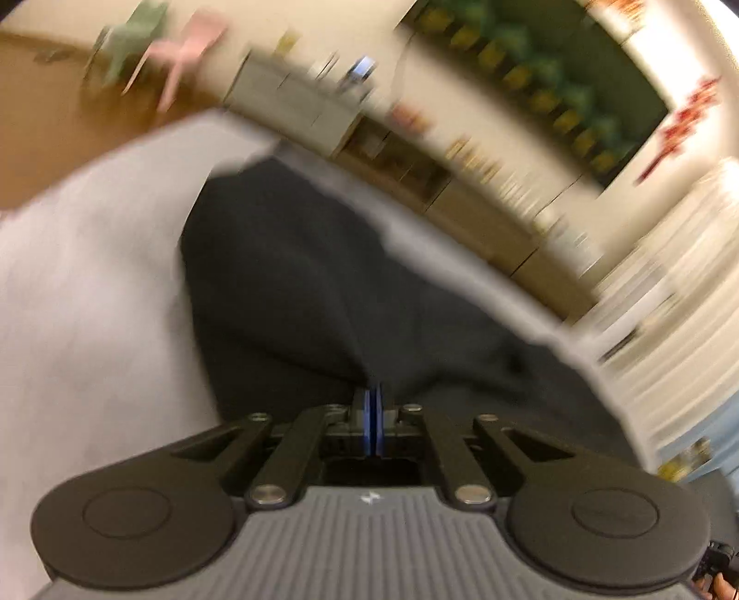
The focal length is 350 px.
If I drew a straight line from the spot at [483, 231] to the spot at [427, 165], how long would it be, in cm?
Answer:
44.6 centimeters.
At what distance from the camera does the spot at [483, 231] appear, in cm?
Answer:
156.9 centimeters.
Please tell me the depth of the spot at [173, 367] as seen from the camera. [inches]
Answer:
7.7 inches.
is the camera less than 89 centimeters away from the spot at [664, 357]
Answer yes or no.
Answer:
No.
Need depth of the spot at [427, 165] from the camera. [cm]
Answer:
163.2 centimeters.
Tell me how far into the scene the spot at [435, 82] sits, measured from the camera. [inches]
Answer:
56.2 inches.
